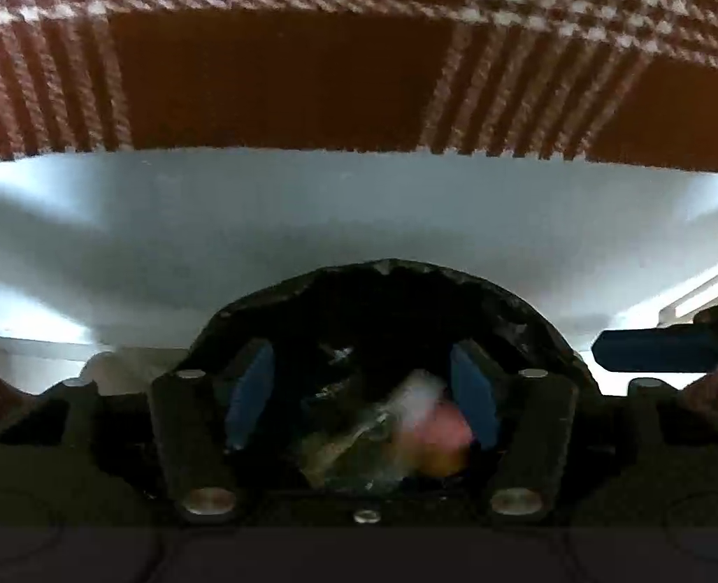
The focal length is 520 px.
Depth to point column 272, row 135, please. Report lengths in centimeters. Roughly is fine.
Roughly 21 cm from the viewpoint.
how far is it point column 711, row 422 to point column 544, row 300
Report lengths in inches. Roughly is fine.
Close to 20 in.
